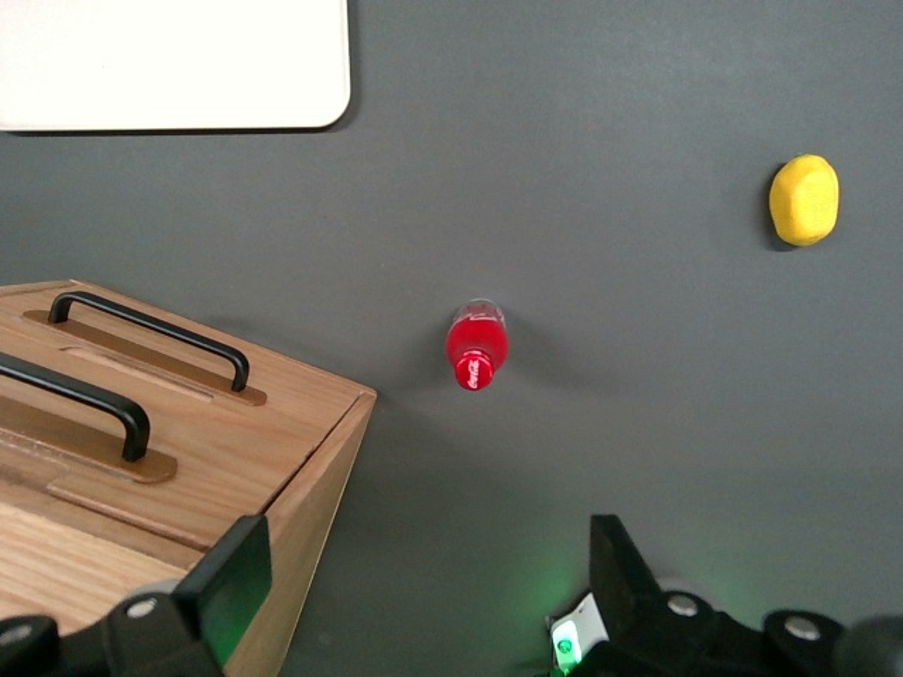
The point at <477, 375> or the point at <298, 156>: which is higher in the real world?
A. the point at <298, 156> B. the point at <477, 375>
B
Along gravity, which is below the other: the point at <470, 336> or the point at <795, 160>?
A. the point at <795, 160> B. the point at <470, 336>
A
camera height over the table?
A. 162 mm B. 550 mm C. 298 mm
B
